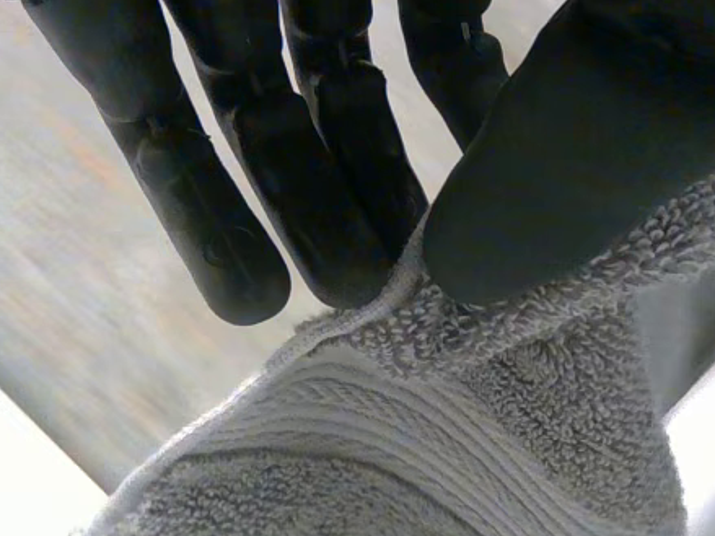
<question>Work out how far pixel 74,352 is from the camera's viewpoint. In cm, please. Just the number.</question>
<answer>67.8</answer>
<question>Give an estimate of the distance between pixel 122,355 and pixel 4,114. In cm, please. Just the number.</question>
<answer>25.9</answer>
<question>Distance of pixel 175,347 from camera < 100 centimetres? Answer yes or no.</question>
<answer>yes</answer>
